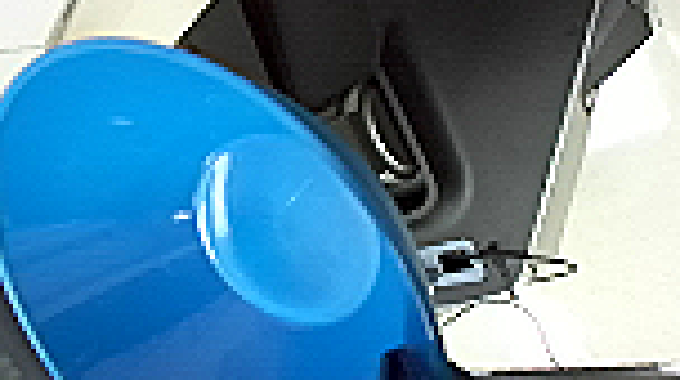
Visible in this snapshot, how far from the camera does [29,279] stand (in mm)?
173

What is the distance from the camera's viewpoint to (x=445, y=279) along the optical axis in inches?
18.93

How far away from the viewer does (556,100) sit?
0.389 meters

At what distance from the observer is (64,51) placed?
0.125 m

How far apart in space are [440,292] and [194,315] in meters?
0.358

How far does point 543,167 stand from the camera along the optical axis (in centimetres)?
40.4

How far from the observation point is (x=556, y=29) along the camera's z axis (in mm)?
378

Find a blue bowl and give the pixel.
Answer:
(203,234)

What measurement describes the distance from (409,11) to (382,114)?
12.1 cm

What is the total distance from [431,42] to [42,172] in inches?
15.19

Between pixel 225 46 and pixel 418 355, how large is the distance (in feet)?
2.099

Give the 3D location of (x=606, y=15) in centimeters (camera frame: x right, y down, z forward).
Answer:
(24.2, -15.9, 35.8)

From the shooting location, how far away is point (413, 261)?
9.7 cm

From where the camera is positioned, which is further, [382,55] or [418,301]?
[382,55]

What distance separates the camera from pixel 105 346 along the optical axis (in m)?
0.181

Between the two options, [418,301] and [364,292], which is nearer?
[418,301]

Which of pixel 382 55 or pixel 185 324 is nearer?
pixel 185 324

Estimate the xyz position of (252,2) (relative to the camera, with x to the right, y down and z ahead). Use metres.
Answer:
(-0.135, -0.293, 0.631)
